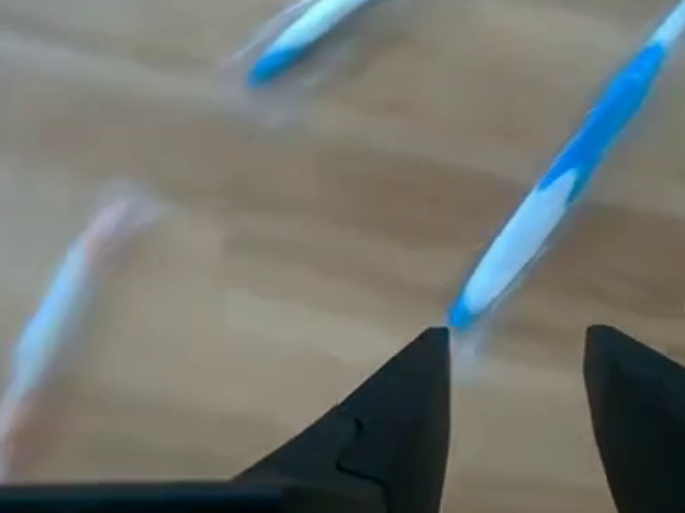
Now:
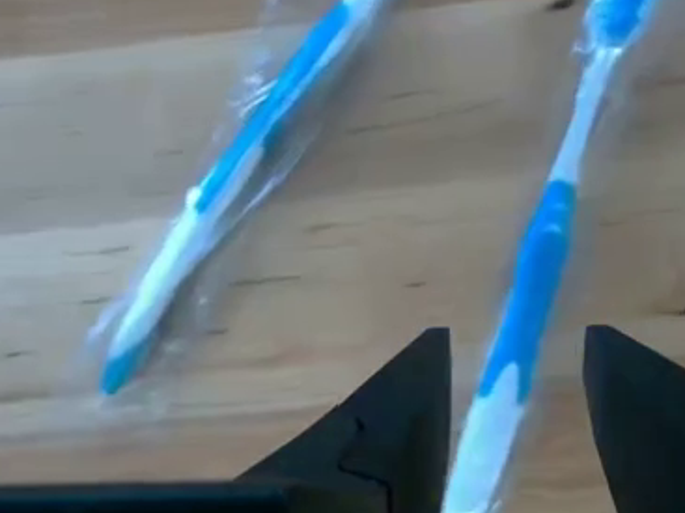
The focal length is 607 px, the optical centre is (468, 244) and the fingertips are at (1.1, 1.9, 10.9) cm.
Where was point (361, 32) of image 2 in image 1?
out of view
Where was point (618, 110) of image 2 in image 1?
out of view
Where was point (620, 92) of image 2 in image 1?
out of view
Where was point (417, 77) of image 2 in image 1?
out of view
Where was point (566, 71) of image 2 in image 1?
out of view
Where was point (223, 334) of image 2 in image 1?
[358, 73]
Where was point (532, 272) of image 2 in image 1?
[612, 105]
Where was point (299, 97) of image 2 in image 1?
out of view
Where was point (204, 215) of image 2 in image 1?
out of view
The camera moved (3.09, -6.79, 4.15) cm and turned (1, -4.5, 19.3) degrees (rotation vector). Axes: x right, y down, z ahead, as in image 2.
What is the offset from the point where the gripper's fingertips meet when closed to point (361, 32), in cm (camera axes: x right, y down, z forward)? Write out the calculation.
Match in image 1: out of view, so can't triangulate
Estimated depth ≈ 15.2 cm
Right of the camera = (x − centre x) × depth / focal length = (361 − 468) × 15.2 / 607 = -2.7 cm
Down from the camera = (y − centre y) × depth / focal length = (32 − 244) × 15.2 / 607 = -5.3 cm
From the fingertips = (right, down, depth) − fingertips = (-2.7, -5.3, 15.2) − (1.1, 1.9, 10.9) = (-3.8, -7.2, 4.3) cm
Is that point where the fingertips would close? no
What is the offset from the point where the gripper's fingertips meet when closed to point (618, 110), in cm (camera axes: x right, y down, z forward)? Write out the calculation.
Match in image 1: out of view, so can't triangulate
Estimated depth ≈ 16.0 cm
Right of the camera = (x − centre x) × depth / focal length = (618 − 468) × 16.0 / 607 = 4.0 cm
Down from the camera = (y − centre y) × depth / focal length = (110 − 244) × 16.0 / 607 = -3.5 cm
From the fingertips = (right, down, depth) − fingertips = (4.0, -3.5, 16.0) − (1.1, 1.9, 10.9) = (2.9, -5.4, 5.1) cm
Is that point where the fingertips would close? no
